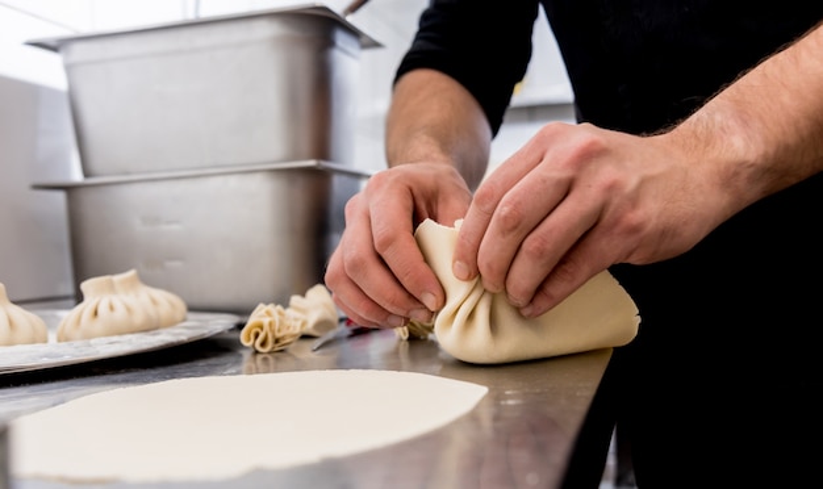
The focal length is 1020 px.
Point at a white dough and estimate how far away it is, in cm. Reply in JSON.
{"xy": [230, 425], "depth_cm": 57.1}
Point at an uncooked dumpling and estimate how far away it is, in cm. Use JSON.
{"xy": [505, 325], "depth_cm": 69.3}
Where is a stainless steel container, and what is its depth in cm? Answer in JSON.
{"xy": [216, 92], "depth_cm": 96.9}
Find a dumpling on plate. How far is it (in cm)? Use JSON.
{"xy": [104, 313], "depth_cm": 82.5}
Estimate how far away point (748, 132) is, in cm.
64.8
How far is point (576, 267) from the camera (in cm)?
64.9
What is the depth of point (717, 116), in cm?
65.6
